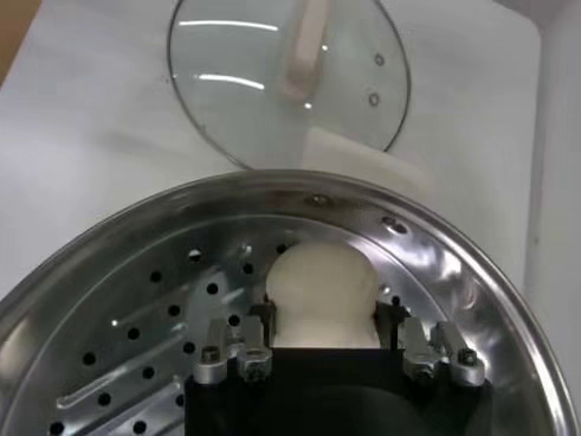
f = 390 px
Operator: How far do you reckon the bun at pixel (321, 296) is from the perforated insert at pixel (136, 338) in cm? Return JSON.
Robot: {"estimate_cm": 10.9}
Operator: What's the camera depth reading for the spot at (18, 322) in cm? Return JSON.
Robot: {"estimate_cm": 16.2}
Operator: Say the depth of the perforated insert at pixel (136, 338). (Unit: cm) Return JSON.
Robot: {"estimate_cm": 22.5}
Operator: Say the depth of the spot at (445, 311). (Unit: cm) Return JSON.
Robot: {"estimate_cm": 25.2}
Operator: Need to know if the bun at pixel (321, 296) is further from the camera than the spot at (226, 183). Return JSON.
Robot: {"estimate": true}
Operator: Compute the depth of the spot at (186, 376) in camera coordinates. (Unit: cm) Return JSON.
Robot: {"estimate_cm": 23.7}
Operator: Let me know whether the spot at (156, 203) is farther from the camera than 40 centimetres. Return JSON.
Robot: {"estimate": false}
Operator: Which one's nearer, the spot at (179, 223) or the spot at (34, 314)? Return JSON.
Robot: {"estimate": "spot at (34, 314)"}
